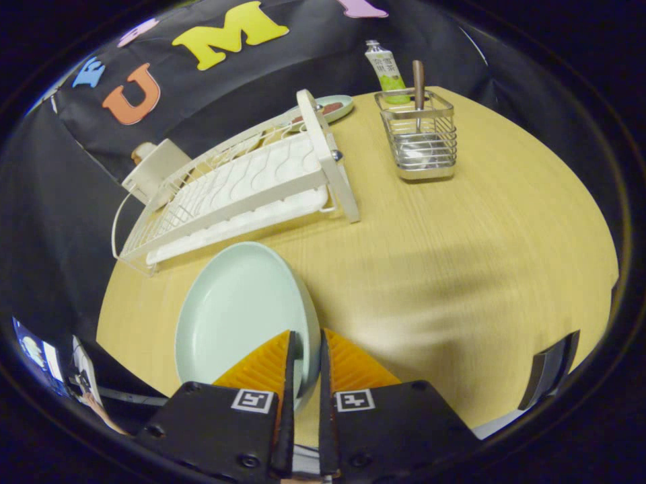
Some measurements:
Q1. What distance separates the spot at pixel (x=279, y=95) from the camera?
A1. 56.4 cm.

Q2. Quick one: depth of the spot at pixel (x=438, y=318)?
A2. 14.9 cm.

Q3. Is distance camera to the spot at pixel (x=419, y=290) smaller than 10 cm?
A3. No.

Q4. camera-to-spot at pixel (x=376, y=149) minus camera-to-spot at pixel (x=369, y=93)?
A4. -22.5 cm.

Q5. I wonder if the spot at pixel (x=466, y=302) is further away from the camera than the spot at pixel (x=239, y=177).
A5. No.

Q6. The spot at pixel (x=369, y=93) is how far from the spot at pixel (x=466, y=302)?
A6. 73.8 cm.

